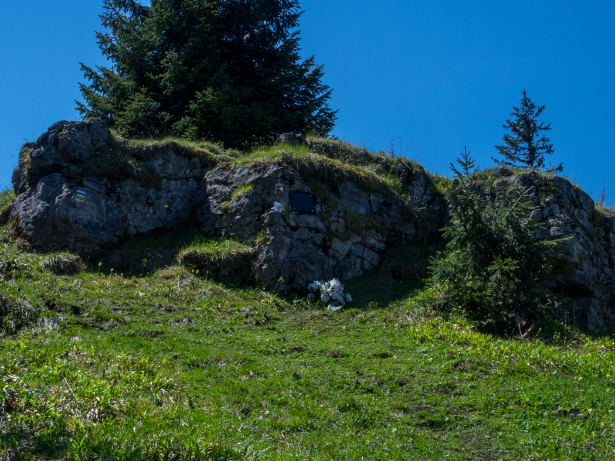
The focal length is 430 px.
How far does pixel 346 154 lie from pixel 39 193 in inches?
350

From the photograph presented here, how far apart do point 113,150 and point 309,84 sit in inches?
334

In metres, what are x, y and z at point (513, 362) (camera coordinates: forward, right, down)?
(6.56, 3.11, 1.99)

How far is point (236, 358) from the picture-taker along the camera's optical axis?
6.69m

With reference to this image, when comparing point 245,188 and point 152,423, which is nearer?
point 152,423

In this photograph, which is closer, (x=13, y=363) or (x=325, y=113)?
(x=13, y=363)

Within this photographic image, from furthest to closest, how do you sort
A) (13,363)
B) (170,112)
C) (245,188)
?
(170,112) > (245,188) > (13,363)

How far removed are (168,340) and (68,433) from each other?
3391 millimetres

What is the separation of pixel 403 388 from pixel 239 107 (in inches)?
472

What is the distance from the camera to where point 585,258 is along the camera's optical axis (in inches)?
459

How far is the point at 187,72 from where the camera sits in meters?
15.5

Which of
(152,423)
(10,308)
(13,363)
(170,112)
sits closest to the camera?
(152,423)

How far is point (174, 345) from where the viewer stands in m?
6.92

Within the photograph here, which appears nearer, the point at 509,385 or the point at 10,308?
the point at 509,385

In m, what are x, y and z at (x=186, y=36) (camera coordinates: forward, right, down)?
(16.24, -4.56, -7.32)

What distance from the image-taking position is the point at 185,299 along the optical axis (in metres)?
9.36

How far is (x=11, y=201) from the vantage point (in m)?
11.8

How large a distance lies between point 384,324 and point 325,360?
8.73ft

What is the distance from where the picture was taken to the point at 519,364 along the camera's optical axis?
6.41 metres

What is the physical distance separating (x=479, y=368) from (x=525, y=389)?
30.8 inches

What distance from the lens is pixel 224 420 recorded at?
15.1 feet

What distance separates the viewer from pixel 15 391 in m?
4.20

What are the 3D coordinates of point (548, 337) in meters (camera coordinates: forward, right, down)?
(8.81, 4.89, 2.18)
